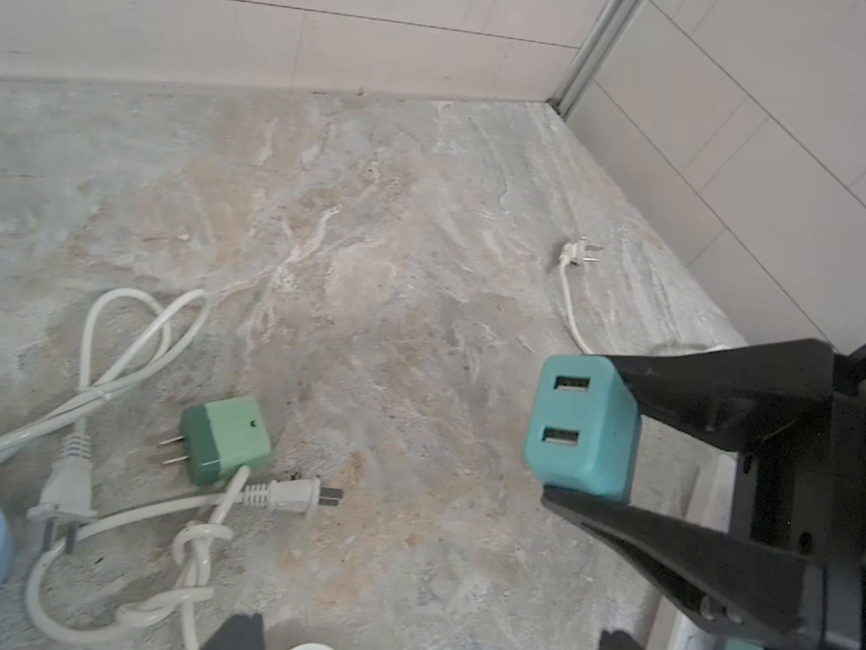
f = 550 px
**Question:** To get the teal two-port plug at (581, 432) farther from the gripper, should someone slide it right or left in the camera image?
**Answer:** right

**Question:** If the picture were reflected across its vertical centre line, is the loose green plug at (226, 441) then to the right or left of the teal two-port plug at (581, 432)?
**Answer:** right

